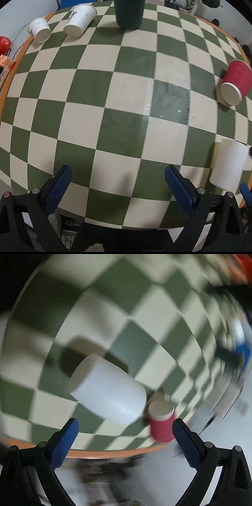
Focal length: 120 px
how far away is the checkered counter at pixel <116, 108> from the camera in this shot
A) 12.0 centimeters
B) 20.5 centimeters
B)

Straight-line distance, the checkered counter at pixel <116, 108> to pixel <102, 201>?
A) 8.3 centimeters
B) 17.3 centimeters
B)

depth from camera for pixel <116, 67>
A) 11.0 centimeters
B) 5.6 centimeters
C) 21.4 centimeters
C)

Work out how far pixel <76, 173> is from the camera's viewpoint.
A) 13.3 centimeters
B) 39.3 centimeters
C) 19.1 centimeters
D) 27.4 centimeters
C)

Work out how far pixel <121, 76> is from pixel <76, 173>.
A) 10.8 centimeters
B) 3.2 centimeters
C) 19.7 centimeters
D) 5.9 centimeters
C)

